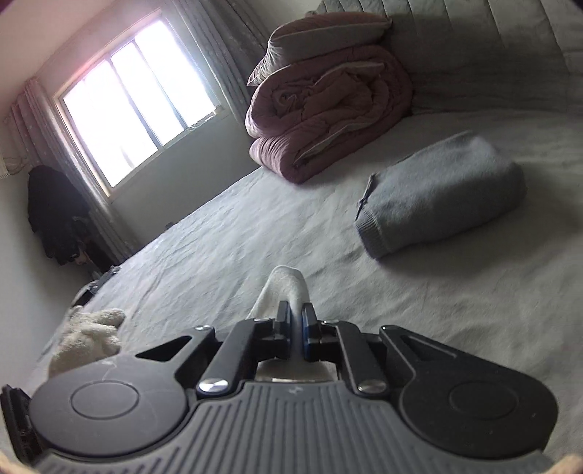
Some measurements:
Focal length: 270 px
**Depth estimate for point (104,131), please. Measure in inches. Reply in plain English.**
Point (104,131) lies at roughly 79.7in from the camera.

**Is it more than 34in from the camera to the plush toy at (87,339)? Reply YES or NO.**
NO.

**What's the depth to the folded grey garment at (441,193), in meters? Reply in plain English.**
Seen from the camera, the folded grey garment at (441,193) lies at a depth of 0.242m.

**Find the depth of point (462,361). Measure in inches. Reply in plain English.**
Point (462,361) appears at a camera distance of 2.3in.

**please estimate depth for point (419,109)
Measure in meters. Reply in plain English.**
Point (419,109) sits 0.681m from the camera.

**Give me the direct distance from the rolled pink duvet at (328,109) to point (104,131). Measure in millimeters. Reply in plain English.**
The segment joining the rolled pink duvet at (328,109) and point (104,131) has a length of 2477mm.

